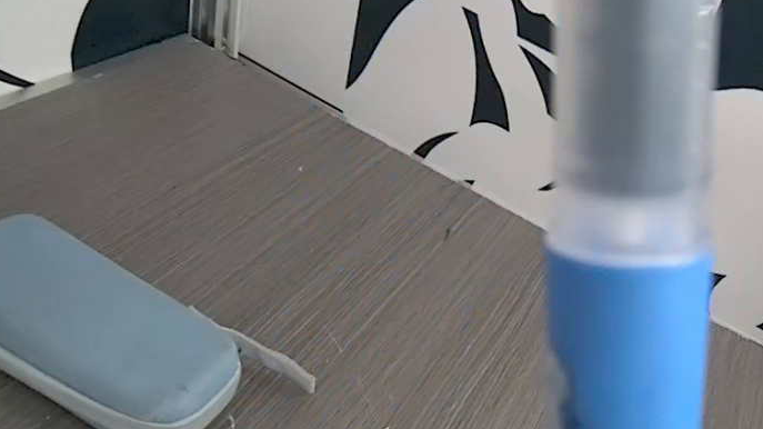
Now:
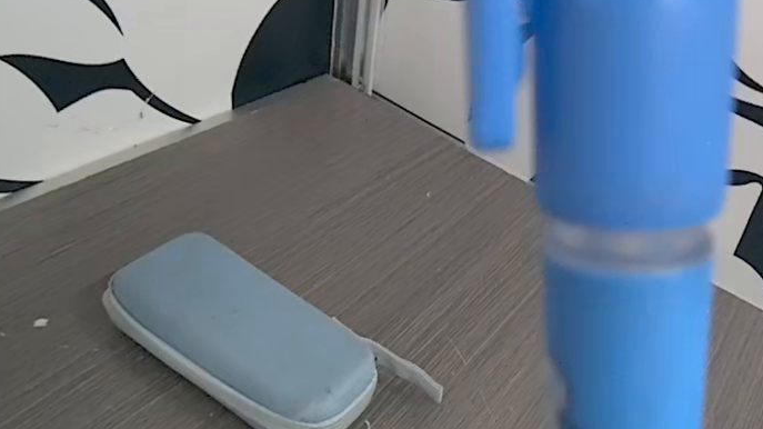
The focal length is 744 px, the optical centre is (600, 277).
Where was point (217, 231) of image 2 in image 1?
[51, 212]
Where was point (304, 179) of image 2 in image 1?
[160, 152]
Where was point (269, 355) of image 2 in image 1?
[115, 350]
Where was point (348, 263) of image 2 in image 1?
[210, 245]
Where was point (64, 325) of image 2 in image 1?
out of view
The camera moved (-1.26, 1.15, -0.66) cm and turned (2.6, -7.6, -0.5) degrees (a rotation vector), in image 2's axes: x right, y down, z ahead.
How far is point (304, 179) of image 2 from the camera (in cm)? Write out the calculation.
In image 1: (160, 152)
Lens distortion: small, but non-square pixels can throw off triangulation
Depth by eye ≈ 65.1 cm
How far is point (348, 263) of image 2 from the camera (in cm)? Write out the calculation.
In image 1: (210, 245)
Lens distortion: small
Corrected for the turn = (210, 245) rotated by (-2.6, 7.6, 0.5) degrees = (329, 277)
Shift in x = 329 - 348 = -19 px
Pixels from centre = 329 - 600 = -271 px
Depth = (focal length × move right - pixels from centre × move ahead) / shift = (744 × (-1.26) - (-271) × (-0.66)) / (-19) = (-937.44 - 178.86) / (-19) = -1116.3 / (-19) = 58.8 cm
